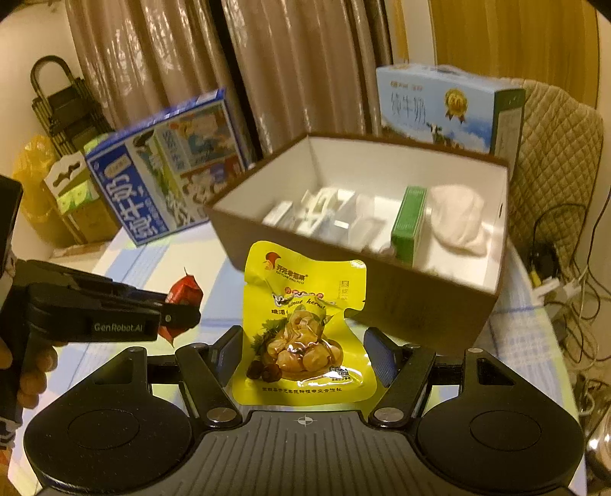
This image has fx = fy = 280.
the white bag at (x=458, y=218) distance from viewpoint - 33.4 centimeters
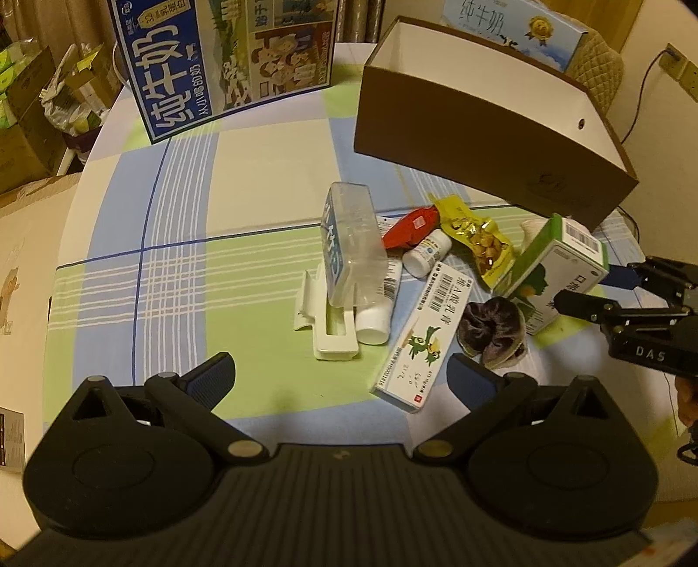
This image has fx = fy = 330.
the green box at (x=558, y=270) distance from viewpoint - 20.4 centimeters
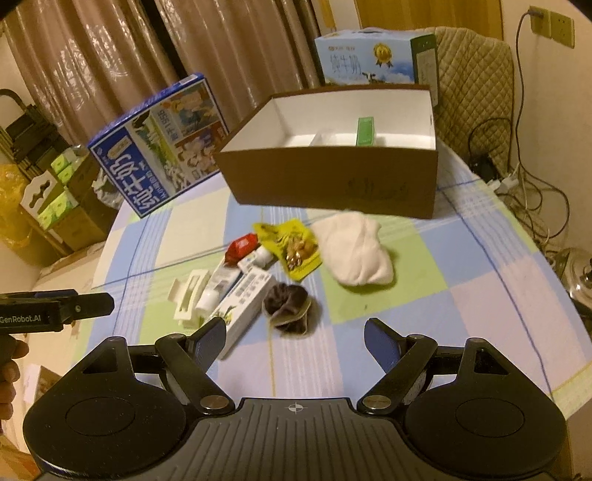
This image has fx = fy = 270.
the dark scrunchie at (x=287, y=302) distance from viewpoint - 30.7 centimeters
